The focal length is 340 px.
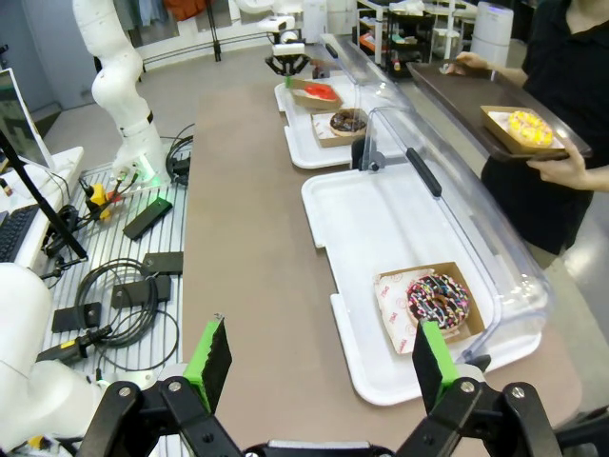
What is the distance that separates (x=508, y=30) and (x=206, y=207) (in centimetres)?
333.8

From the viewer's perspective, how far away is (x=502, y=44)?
8.368ft

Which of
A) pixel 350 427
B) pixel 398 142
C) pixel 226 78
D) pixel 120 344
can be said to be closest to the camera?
pixel 350 427

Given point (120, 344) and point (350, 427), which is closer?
point (350, 427)

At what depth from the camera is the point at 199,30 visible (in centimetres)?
352.3

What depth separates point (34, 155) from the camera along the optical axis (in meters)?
0.808

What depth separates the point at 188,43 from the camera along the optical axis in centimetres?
361.1

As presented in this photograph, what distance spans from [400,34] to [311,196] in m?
3.045

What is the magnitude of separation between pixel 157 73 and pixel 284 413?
425.3 centimetres

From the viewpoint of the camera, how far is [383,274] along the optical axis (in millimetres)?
519

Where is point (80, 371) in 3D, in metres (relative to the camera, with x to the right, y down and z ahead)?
(-0.487, 0.294, 0.595)

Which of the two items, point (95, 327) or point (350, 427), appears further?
point (95, 327)

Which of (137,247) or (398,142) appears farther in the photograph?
(137,247)

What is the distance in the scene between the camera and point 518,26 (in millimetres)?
3644

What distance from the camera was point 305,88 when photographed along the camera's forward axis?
0.928 m

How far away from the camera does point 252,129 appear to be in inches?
35.09

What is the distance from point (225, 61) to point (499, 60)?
2953 millimetres

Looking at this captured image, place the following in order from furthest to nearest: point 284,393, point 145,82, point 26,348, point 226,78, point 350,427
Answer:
point 145,82 > point 226,78 > point 284,393 > point 350,427 > point 26,348

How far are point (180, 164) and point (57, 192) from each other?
43.8cm

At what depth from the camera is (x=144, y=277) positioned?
2.439 feet

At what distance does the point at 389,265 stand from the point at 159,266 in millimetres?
532

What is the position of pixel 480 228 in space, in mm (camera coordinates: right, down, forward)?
(199, -8, 359)

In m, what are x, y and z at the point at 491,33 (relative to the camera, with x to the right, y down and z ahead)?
(1.747, -1.896, 2.511)
